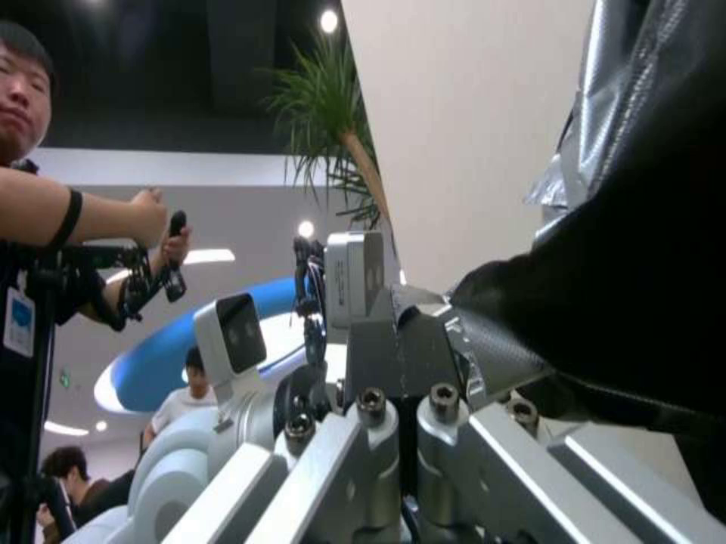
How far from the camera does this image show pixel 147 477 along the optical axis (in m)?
0.230

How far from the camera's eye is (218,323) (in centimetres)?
25.3

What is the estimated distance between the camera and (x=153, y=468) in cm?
23.4

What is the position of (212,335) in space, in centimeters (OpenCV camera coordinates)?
(-10.4, 3.2, 25.3)

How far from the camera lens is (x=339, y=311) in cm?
20.7

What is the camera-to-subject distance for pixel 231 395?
0.251 m

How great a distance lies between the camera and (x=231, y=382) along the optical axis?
0.254 m

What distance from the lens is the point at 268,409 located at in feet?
0.742

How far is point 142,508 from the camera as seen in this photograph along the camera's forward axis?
223 millimetres

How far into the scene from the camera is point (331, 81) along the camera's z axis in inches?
59.33
